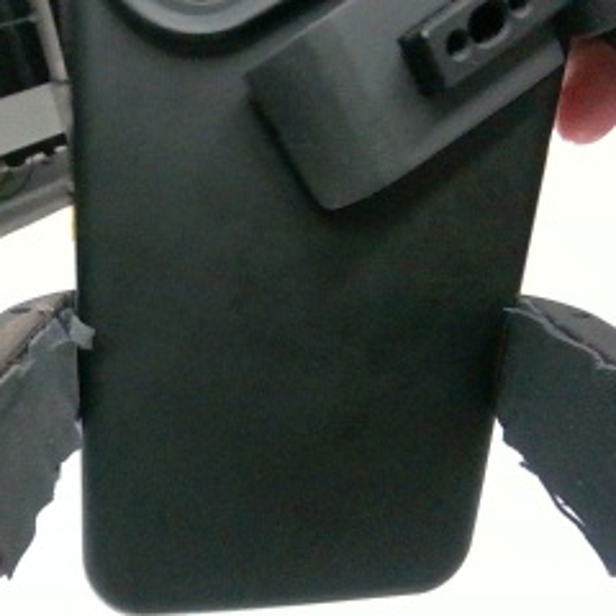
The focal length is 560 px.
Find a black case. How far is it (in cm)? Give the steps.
Location: (288, 365)
Edges: (80, 305), (512, 305)
Span in the image = 512 - 80 = 432 px
Physical span ≈ 6.7 cm
Depth = focal length * physical span / span in the image = 560 * 6.7 / 432 = 8.7 cm
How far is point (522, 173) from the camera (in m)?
0.09
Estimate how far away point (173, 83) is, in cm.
8.2
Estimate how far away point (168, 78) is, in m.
0.08
